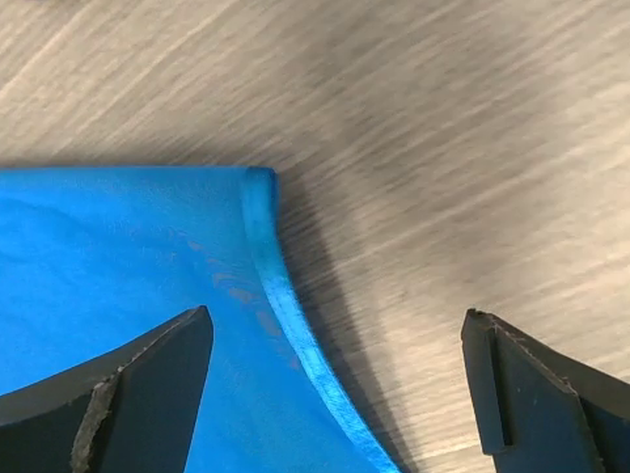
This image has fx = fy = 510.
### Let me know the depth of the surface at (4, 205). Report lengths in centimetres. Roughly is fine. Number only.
23

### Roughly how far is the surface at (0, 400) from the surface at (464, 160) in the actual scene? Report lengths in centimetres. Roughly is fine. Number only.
14

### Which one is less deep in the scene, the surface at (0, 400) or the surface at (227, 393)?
surface at (0, 400)

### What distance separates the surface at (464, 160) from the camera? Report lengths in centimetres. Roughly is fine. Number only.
17

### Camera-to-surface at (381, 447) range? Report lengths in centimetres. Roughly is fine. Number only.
21

